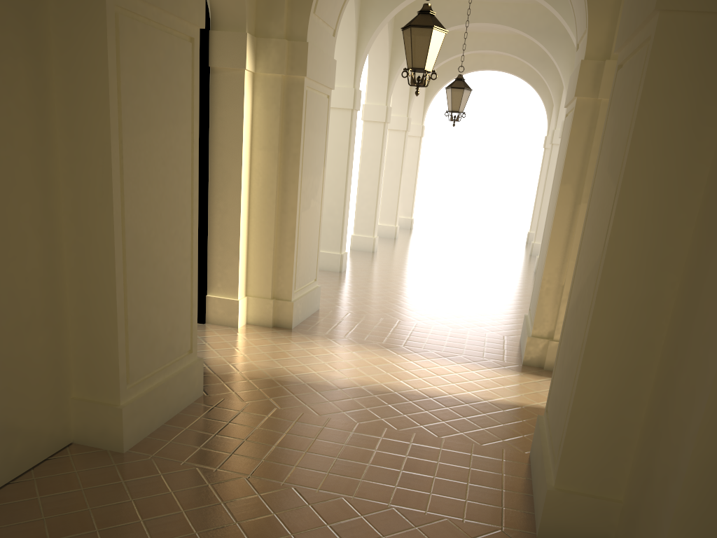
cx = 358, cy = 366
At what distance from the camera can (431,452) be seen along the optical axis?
5885mm

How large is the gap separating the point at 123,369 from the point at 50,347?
22.8 inches

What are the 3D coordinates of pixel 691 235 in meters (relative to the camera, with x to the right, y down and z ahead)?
(2.10, -0.83, 3.87)

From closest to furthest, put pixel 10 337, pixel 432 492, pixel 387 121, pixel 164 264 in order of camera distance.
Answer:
pixel 10 337
pixel 432 492
pixel 164 264
pixel 387 121

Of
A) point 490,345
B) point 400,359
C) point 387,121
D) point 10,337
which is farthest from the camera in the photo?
point 387,121

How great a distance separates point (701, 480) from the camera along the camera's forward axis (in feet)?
10.9

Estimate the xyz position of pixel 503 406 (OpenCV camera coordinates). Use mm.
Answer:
(1700, 467, 7210)

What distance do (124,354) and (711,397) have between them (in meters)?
4.31

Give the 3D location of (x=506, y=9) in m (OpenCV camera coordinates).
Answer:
(3.74, -9.02, 15.48)

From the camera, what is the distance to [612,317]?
4.13m

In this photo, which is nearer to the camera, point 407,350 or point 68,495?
point 68,495

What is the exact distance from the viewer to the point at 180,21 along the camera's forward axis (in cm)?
520

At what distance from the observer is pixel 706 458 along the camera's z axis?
3.28 meters

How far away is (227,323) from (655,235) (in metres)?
6.62

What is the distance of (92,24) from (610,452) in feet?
15.7

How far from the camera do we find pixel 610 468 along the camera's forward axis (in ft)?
14.6

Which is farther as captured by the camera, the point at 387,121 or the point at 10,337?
the point at 387,121

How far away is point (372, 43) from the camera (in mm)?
13138

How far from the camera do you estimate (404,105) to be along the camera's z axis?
66.3 feet

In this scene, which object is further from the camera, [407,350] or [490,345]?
[490,345]

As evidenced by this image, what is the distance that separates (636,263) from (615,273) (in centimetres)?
13

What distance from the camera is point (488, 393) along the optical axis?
7595mm

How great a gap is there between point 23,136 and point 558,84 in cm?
1852
